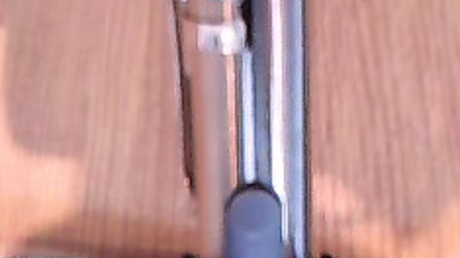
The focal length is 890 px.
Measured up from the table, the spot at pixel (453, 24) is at zero centimetres.
